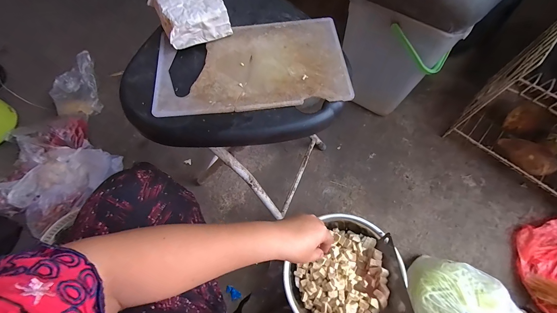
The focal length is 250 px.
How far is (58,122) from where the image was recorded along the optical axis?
751 mm

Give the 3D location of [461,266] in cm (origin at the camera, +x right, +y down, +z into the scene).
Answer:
(40.4, 24.4, 54.4)

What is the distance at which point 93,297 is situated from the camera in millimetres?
202

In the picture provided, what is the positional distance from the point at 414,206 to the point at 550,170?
0.33m

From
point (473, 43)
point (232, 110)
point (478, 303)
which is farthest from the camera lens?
point (473, 43)

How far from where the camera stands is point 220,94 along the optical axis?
0.976 feet

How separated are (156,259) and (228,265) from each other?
8.5cm

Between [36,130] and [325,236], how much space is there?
3.026 ft

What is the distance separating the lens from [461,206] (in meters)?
0.68

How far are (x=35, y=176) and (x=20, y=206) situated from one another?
0.09 m

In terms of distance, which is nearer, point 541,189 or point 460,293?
point 460,293

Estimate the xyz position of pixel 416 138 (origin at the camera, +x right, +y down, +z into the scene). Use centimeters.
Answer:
(42.8, -5.4, 76.4)

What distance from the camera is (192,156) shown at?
0.77m

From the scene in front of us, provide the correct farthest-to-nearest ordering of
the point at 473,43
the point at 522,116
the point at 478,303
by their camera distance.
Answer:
1. the point at 473,43
2. the point at 522,116
3. the point at 478,303

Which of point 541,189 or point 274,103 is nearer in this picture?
point 274,103

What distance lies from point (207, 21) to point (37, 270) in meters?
0.30

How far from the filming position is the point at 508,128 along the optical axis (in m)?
0.69

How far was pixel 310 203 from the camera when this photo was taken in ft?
2.28

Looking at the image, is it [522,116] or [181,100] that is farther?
[522,116]

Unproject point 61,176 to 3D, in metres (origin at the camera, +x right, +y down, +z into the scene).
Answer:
(-0.606, 0.057, 0.687)

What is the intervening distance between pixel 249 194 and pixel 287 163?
14.9 centimetres

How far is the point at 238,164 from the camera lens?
465 millimetres

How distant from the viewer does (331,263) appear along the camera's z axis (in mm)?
566
